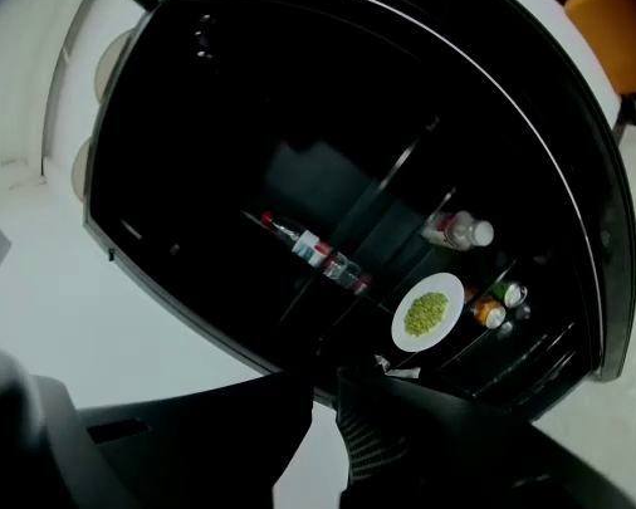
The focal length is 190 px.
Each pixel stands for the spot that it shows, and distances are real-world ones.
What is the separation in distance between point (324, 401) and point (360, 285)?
271 millimetres

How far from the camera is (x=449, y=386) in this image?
1.120 ft

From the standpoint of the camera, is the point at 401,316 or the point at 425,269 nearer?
the point at 401,316

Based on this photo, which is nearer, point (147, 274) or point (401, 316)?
point (147, 274)

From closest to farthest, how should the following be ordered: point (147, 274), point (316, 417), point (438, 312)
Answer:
point (147, 274) < point (438, 312) < point (316, 417)

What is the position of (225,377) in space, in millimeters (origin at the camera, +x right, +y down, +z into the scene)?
(-361, 466, 600)

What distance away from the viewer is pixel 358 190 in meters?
0.423

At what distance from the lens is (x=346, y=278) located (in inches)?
17.17

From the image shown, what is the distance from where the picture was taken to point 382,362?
300 mm

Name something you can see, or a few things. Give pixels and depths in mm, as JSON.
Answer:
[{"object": "plate", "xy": [427, 313], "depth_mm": 283}]

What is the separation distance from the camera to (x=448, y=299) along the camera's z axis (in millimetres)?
262

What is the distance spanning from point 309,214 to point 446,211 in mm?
301

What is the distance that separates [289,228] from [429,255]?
33.8 cm

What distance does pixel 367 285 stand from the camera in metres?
0.445

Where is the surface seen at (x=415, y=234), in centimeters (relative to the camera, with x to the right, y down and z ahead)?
(22.7, -5.1, 41.7)

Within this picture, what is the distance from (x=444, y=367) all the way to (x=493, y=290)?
22.0cm

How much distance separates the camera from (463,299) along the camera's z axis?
232 millimetres

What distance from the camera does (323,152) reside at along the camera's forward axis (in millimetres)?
413
